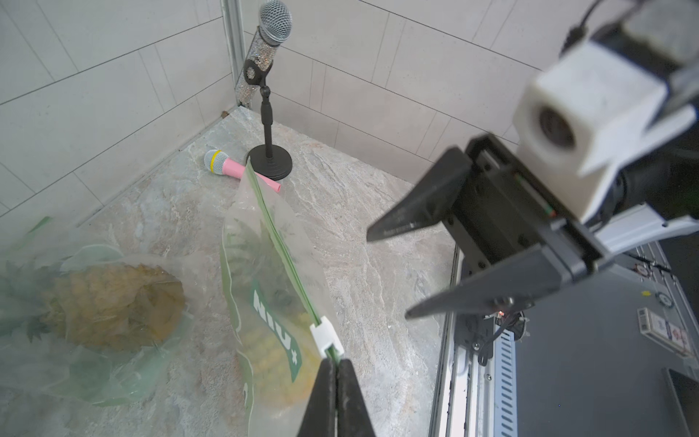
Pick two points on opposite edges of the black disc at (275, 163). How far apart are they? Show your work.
True size ≈ 11.4 cm
Edges: (249, 151), (291, 170)
Apparent size = √((291 - 249)² + (170 - 151)²) = 46 px
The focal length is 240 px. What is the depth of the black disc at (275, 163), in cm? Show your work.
Depth = focal length · true size / apparent size = 240 · 11.4 / 46 = 59.5 cm
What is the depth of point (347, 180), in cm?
64.5
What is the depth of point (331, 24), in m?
0.548
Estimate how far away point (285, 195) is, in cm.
58.0
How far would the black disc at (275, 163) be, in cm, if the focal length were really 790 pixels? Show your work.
Depth = focal length · true size / apparent size = 790 · 11.4 / 46 = 195.8 cm
